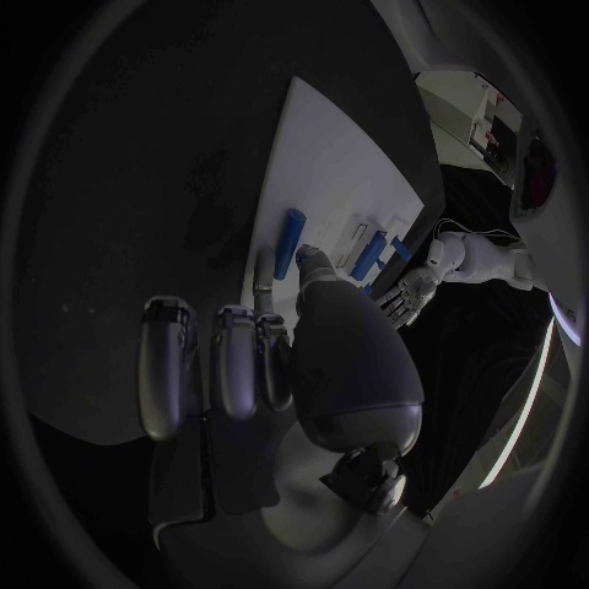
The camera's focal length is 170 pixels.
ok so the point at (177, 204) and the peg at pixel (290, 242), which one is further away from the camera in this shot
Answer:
The peg at pixel (290, 242).
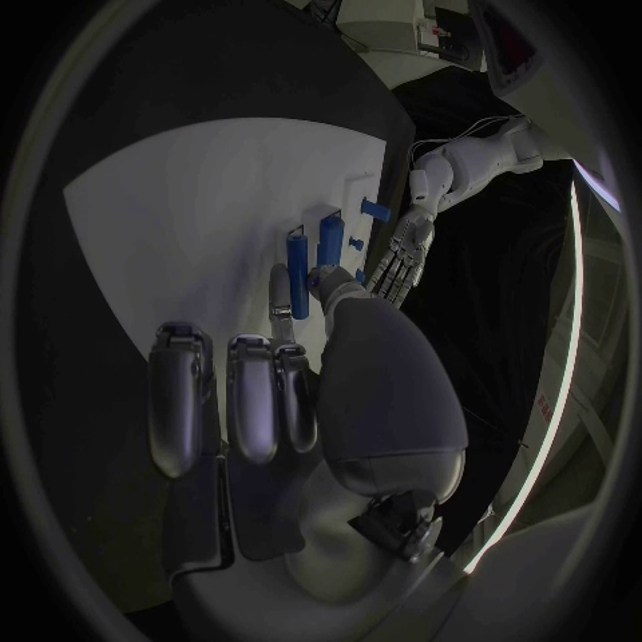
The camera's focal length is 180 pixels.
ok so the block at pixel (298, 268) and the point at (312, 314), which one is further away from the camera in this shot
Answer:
The point at (312, 314).
